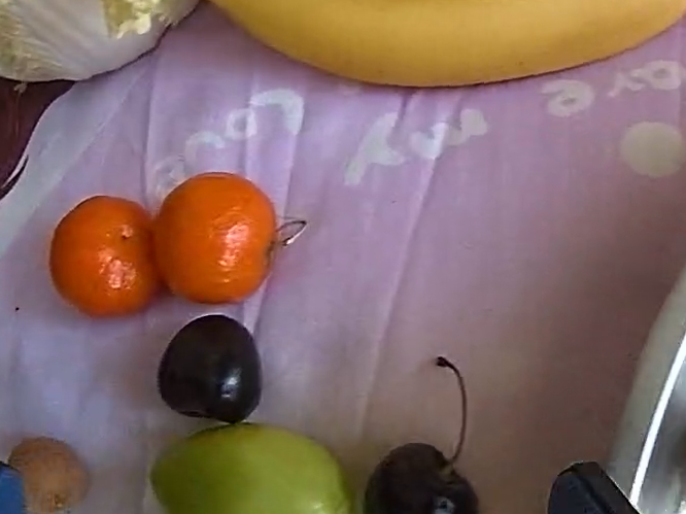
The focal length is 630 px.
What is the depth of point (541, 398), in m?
0.149
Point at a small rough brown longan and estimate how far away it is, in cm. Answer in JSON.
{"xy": [52, 476], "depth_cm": 17.7}
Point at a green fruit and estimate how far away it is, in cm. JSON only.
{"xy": [255, 507], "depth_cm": 14.2}
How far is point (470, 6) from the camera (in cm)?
16.2
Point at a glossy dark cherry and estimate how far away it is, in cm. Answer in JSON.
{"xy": [420, 507], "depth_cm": 13.7}
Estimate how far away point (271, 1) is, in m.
0.175
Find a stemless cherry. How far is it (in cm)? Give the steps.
Position in the image: (211, 368)
Edges: (202, 418), (222, 314)
Size in pixels = √((222 − 202)² + (418 − 314)²) = 106 px
Actual size ≈ 2.9 cm
Depth = focal length × actual size / size in pixels = 630 × 2.9 / 106 = 17.2 cm
